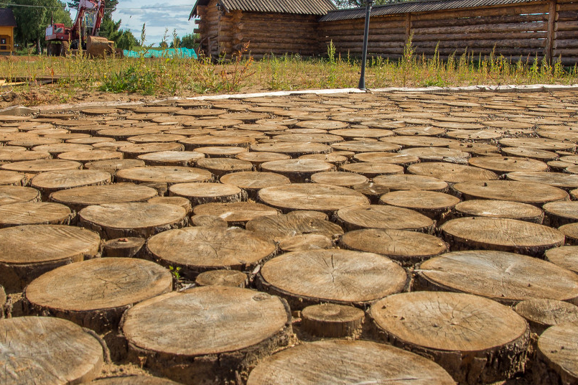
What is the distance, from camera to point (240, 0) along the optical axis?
55.4 ft

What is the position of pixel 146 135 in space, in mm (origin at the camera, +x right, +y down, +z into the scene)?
(-971, -391, 3444)

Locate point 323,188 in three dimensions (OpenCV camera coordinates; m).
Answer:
(0.15, -0.02, 2.19)

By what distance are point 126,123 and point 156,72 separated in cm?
266

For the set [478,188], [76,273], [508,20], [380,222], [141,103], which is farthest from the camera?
[508,20]

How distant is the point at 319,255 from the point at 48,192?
1239mm

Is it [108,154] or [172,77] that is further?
[172,77]

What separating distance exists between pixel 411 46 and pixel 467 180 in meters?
13.4

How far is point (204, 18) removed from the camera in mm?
19672

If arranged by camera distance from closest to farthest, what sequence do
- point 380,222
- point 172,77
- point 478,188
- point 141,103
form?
point 380,222
point 478,188
point 141,103
point 172,77

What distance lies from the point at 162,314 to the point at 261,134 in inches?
98.8

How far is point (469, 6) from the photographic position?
42.8 feet

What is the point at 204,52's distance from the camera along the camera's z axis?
1941cm

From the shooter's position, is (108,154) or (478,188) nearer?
(478,188)

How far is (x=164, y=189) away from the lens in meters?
2.18

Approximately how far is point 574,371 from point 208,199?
4.52ft

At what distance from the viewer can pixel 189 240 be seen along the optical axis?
5.20 ft

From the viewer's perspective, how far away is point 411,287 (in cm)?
137

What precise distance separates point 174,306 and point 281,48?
58.2 ft

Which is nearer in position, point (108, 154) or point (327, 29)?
point (108, 154)

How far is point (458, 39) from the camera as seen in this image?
1387 cm

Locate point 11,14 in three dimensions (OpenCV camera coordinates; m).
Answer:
(-26.24, -16.80, 47.01)

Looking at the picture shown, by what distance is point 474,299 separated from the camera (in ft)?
4.08
